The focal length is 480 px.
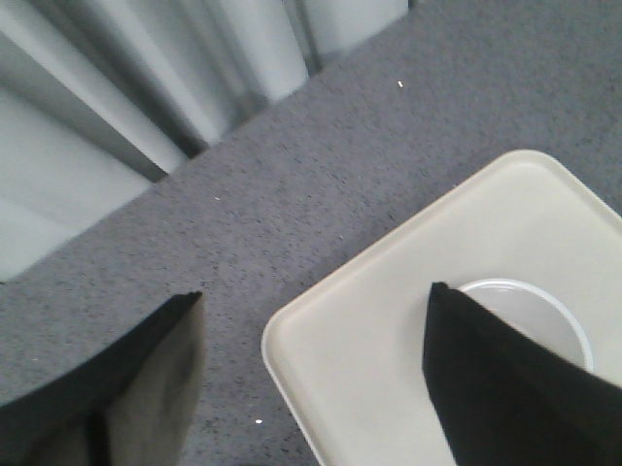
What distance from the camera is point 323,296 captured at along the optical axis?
0.416 metres

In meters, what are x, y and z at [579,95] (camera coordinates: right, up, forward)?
(0.247, 0.107, 0.443)

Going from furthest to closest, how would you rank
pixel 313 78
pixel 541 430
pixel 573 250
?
pixel 313 78
pixel 573 250
pixel 541 430

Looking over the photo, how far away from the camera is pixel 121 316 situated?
18.00 inches

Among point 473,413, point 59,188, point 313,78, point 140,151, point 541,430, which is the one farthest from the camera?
point 313,78

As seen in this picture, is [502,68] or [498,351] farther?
[502,68]

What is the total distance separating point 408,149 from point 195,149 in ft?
0.790

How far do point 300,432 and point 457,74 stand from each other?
36.6 centimetres

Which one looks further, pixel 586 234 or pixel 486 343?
pixel 586 234

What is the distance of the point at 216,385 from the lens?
1.341 ft

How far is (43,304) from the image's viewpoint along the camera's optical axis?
483 millimetres

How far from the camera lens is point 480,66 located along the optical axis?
482 millimetres

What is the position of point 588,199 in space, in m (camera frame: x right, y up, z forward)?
(0.226, 0.010, 0.393)

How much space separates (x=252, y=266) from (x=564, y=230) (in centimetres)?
27.1

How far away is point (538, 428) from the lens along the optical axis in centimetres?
7.1

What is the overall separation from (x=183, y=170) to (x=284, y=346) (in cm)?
22.4

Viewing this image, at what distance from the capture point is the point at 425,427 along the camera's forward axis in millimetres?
358

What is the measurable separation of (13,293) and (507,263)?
18.99 inches

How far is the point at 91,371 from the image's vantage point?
0.078 m

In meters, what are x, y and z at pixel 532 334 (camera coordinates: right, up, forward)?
(0.151, -0.084, 0.329)

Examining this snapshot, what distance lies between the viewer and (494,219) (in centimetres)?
41.1

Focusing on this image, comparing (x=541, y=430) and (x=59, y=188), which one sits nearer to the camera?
(x=541, y=430)

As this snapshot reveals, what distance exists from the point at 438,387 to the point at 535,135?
1.270 feet
